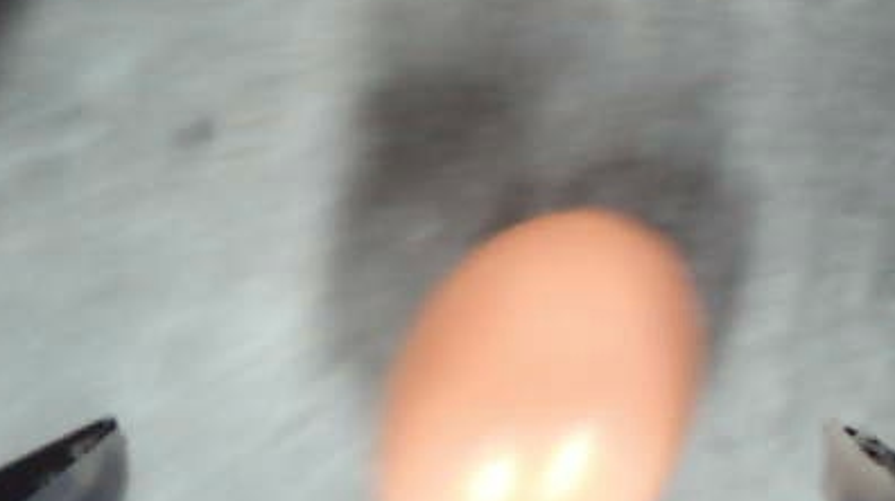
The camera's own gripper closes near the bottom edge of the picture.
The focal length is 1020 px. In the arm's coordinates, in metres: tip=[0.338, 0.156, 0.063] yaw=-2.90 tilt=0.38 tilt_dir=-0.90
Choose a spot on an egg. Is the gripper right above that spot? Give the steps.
Egg: pixel (539, 402)
Where the gripper would land: (519, 470)
Error right in the image ≈ 0.003 m
Error up in the image ≈ 0.008 m
Image right, in the arm's axes = (cos(yaw), sin(yaw)) = (cos(-2.90), sin(-2.90)) = (-0.971, -0.239)
Image up, in the arm's axes = (-sin(yaw), cos(yaw)) = (0.239, -0.971)
Move = error right × image right + error up × image up = 0.003 × (-0.971, -0.239) + 0.008 × (0.239, -0.971) = (-0.001, -0.008) m
Target = tip + move = (0.338, 0.156) + (-0.001, -0.008) = (0.337, 0.148) m
Distance to move = √((-0.001)² + (-0.008)²) = 0.008 m
Lined up (within 0.02 m)? 0.008 < 0.02, so yes
